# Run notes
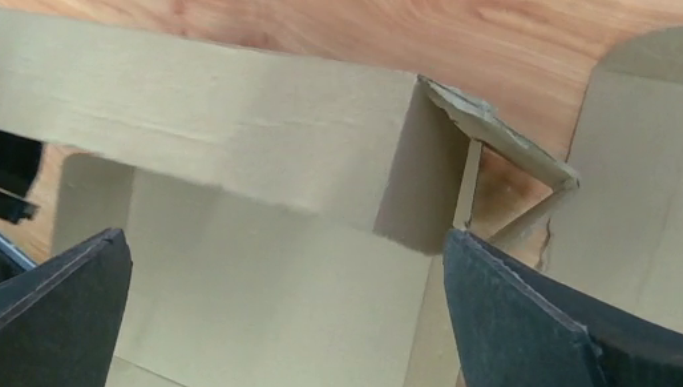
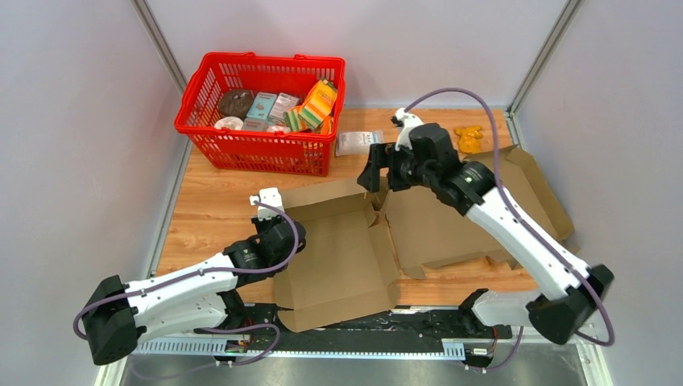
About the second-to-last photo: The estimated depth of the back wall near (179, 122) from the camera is 23.4 centimeters.
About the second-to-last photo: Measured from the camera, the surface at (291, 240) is 43.5 centimeters away.
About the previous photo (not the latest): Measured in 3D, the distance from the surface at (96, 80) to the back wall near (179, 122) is 5.1 centimeters.
